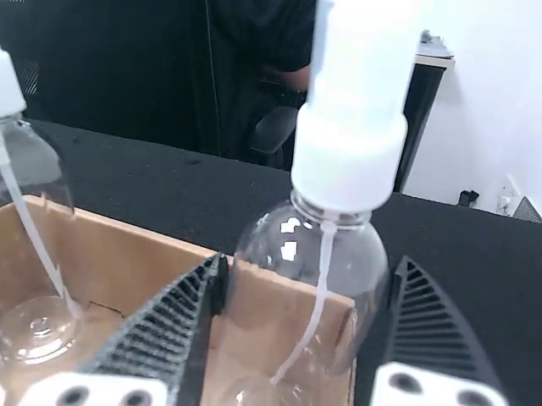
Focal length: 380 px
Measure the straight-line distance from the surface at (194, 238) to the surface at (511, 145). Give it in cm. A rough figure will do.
Just about 127 centimetres.

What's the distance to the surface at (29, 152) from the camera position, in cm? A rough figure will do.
Around 13 centimetres.

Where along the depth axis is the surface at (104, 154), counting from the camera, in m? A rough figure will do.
About 0.29 metres.

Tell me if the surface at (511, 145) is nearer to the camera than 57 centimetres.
nope

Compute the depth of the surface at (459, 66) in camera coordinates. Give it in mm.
That's 1329 millimetres.

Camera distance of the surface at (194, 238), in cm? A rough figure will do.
Estimated at 23 centimetres.

